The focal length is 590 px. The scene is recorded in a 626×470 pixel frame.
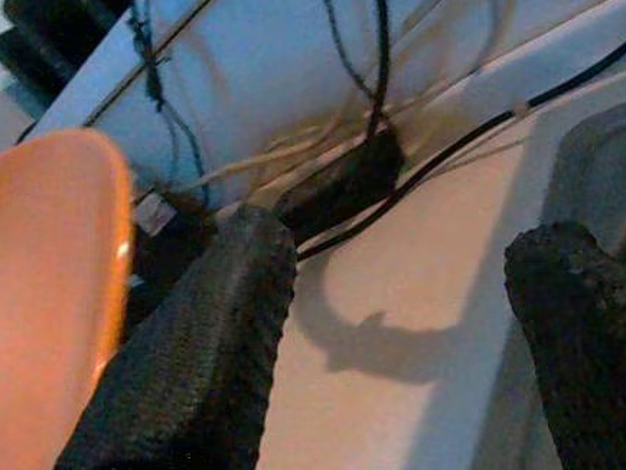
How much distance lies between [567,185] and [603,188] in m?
0.023

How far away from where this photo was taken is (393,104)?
0.436 metres

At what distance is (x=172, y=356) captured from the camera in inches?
2.69

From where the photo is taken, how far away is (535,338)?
0.091 meters

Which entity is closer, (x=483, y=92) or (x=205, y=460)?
(x=205, y=460)

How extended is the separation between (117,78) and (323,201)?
0.797ft

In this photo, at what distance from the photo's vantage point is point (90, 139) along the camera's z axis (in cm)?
20.9

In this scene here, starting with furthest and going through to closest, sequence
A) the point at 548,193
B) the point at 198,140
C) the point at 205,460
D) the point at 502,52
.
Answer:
the point at 198,140
the point at 502,52
the point at 548,193
the point at 205,460

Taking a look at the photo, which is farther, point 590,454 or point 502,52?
point 502,52

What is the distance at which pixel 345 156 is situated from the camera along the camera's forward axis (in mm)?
473

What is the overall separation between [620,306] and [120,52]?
0.532 m

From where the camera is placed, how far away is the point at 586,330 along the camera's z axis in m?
0.075

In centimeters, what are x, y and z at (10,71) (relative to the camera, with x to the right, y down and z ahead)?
(-36.9, -20.2, 72.9)

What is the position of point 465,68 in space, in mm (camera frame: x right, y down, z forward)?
(109, -120, 399)

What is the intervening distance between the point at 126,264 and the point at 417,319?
18.8cm

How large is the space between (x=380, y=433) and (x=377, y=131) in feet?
0.830

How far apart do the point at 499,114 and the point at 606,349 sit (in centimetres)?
35.1

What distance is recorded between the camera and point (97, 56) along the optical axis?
1.816 ft

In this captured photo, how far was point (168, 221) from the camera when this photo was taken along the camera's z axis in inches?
25.12

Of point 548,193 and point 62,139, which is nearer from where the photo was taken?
point 62,139

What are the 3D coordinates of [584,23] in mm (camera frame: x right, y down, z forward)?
(170, -132, 340)

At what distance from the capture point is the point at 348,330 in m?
0.347

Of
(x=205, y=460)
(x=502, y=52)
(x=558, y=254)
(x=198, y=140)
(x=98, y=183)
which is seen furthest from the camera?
(x=198, y=140)
